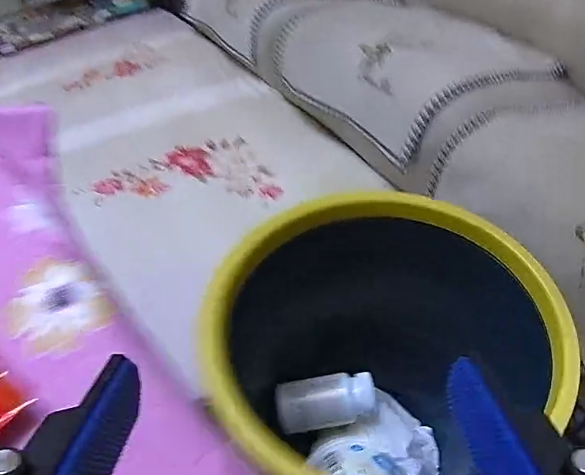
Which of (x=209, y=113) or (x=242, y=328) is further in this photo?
(x=209, y=113)

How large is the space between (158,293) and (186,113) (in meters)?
0.687

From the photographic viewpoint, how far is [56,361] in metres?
0.203

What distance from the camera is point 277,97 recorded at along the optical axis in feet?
4.729

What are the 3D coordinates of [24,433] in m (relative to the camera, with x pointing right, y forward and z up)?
(-0.115, 0.173, -0.084)

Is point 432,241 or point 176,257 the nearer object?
point 432,241

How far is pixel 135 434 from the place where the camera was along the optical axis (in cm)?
18.1

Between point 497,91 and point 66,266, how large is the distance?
0.923 meters

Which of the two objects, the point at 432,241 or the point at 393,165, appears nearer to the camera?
the point at 432,241

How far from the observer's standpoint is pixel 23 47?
187.5cm

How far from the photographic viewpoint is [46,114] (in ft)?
1.227

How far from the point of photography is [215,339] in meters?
0.265

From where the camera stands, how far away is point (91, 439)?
3.10 inches

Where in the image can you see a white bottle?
[326,401]

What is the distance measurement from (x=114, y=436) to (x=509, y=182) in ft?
2.666

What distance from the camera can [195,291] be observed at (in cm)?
89.6

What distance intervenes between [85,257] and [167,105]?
1263 millimetres

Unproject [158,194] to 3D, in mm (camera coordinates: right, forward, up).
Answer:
(-312, 1102, 100)
